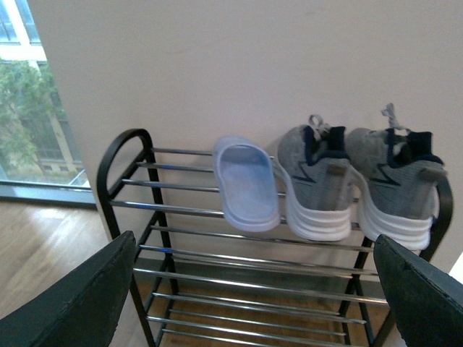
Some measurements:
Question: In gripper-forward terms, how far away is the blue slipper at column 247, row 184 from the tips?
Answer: 11.7 in

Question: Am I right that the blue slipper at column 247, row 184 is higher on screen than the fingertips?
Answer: yes

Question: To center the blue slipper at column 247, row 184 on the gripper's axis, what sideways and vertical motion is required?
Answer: right 0.6 in, down 6.3 in

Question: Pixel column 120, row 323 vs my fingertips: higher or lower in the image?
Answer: lower

